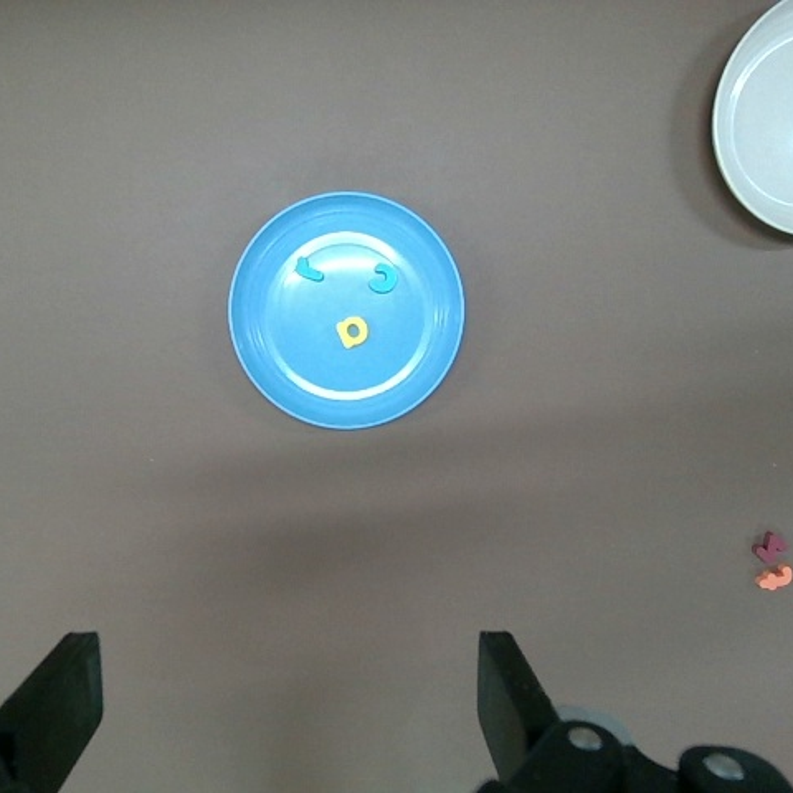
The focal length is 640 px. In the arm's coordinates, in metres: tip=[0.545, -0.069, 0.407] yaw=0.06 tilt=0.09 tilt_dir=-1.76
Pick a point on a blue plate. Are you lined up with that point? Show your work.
Blue plate: at (347, 289)
Spot straight below the gripper: (330, 394)
Offset right in the picture ≈ 0.016 m
Offset up in the picture ≈ 0.090 m
Picture right, in the arm's axes = (cos(yaw), sin(yaw)) = (cos(0.06), sin(0.06)) = (0.998, 0.060)
Picture up, in the arm's axes = (-sin(yaw), cos(yaw)) = (-0.060, 0.998)
Move = offset right × picture right + offset up × picture up = 0.016 × (0.998, 0.060) + 0.090 × (-0.060, 0.998) = (0.011, 0.091) m
Target = tip + move = (0.545, -0.069) + (0.011, 0.091) = (0.556, 0.022) m
Length of the move = √(0.011² + 0.091²) = 0.092 m
Lined up (within 0.02 m)? 0.092 ≥ 0.02, so no
